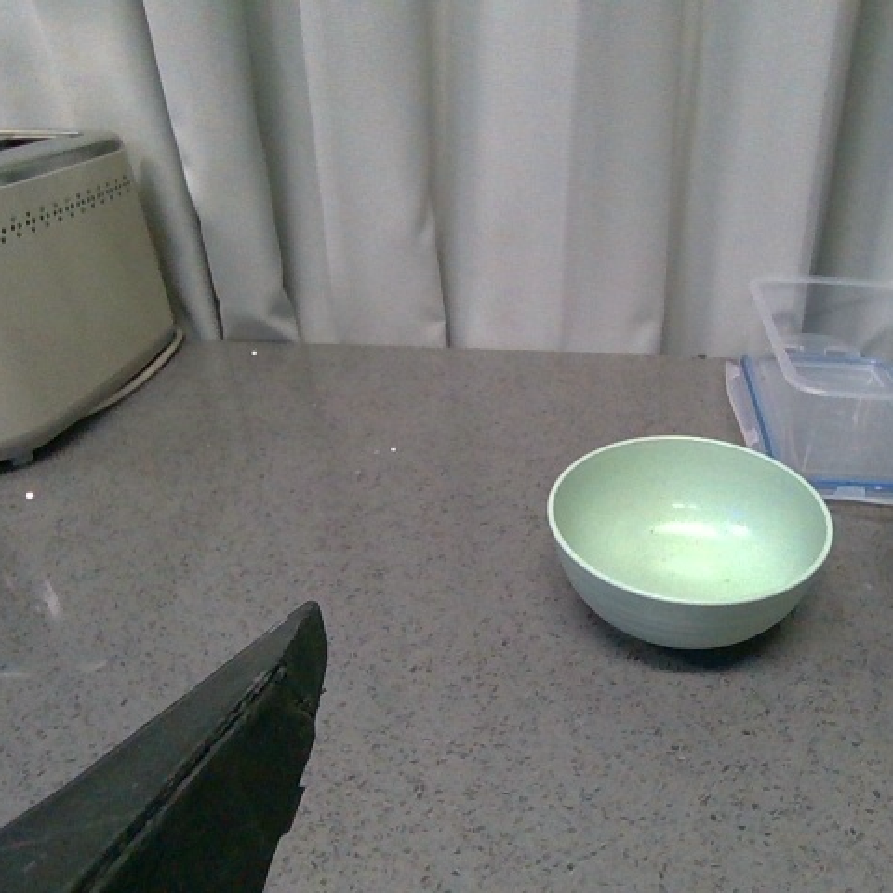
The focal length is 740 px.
Input: Does the green bowl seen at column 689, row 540 lie closer than 6 inches to the tips of the claw? Reply YES or NO.
Output: NO.
